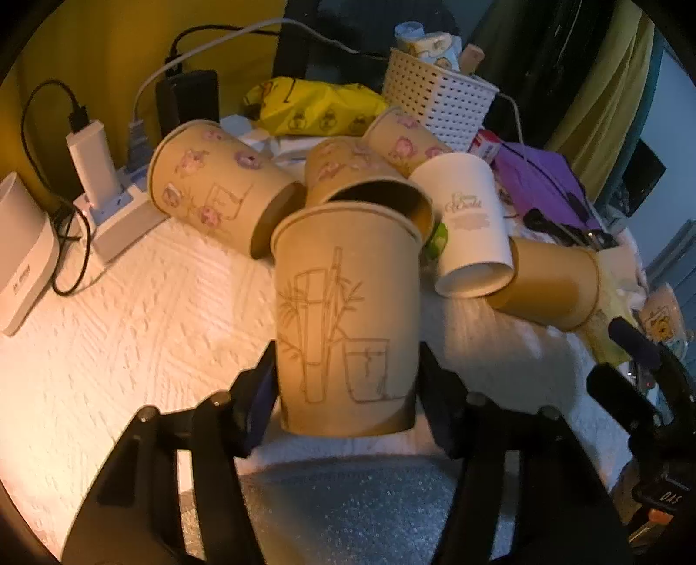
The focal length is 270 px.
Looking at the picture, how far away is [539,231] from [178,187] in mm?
335

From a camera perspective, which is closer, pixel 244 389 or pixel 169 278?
pixel 244 389

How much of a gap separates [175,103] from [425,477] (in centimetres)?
27.2

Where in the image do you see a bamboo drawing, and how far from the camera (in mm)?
[348,322], 87 mm

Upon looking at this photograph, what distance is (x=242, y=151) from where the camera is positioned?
0.127m

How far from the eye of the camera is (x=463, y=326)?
0.160 m

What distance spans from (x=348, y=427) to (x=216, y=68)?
25.1 centimetres

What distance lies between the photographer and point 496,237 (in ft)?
0.443

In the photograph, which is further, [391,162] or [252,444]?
[391,162]

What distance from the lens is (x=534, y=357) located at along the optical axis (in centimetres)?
15.7

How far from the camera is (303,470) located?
0.099m

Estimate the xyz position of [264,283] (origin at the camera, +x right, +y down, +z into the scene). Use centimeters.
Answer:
(-4.7, 0.1, 15.1)

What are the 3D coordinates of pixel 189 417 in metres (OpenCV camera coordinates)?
(-0.053, 0.047, 0.070)

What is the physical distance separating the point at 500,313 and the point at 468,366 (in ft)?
0.181

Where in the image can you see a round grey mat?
[348,513]

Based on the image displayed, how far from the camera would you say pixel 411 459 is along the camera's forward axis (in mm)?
109

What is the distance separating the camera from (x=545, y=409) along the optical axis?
2.49 inches

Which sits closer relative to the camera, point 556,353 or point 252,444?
point 252,444

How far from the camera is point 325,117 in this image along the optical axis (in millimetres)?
191
